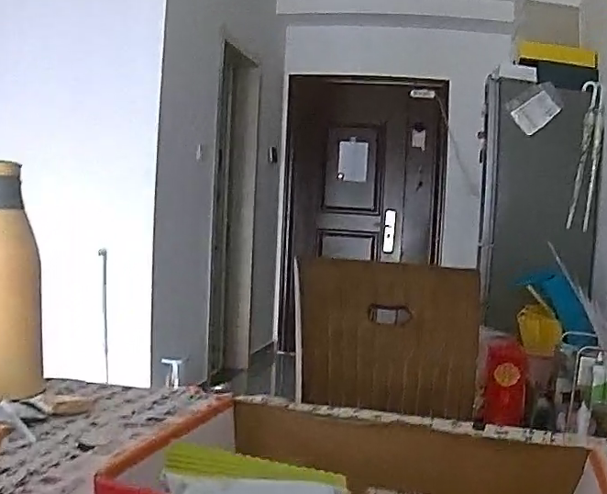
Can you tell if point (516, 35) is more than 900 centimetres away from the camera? no
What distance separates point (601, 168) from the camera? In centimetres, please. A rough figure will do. 306
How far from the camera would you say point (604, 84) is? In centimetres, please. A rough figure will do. 299
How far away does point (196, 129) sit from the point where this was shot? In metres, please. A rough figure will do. 3.52
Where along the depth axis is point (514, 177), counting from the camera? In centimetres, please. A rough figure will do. 317
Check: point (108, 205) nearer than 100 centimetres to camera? no
